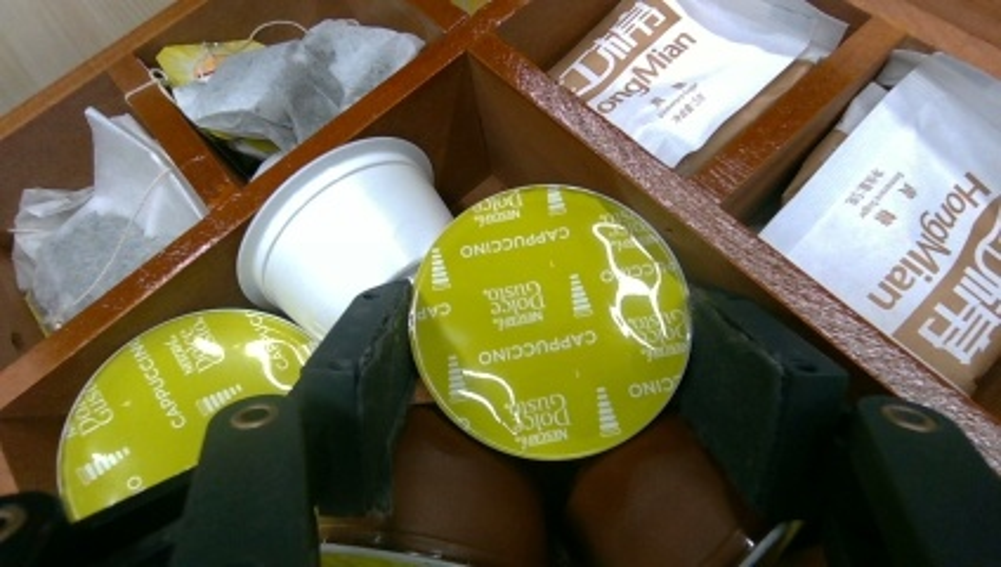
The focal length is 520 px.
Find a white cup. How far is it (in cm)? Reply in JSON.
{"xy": [352, 218], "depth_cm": 10.3}
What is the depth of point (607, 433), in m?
0.078
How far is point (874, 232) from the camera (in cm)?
9.8
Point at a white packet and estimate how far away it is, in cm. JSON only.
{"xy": [888, 227], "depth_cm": 9.8}
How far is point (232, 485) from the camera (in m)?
0.054
